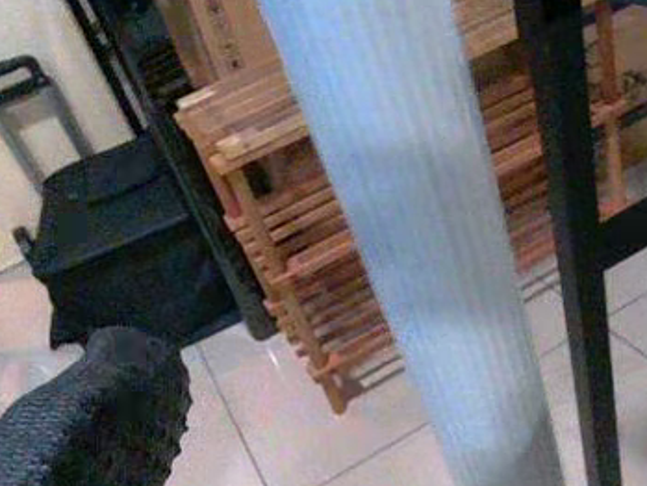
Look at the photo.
### how much deeper in the frame is the spot at <551, 179> than the spot at <128, 388>
0.422 metres

### How far off is the spot at <594, 455> from whoever took this picture?
0.620 metres

### The spot at <195, 75> — depth?
1.145 metres

### depth from camera for the spot at <351, 475>
1.004 metres

### Please tell me whether the spot at <303, 334> or the spot at <156, 477> is farther from the camera.
The spot at <303, 334>

### Calculate the distance from the spot at <303, 334> to the spot at <594, 455>.
0.497 metres

